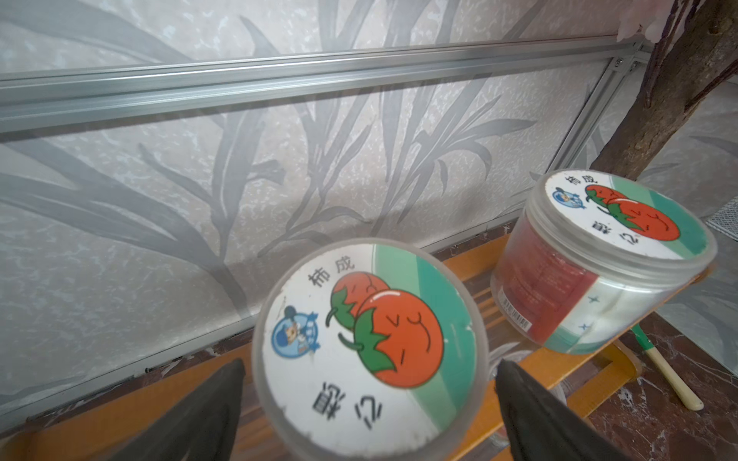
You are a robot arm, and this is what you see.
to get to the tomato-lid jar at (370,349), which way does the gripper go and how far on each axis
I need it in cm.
0.1 cm to the right, 1.6 cm up and 0.3 cm back.
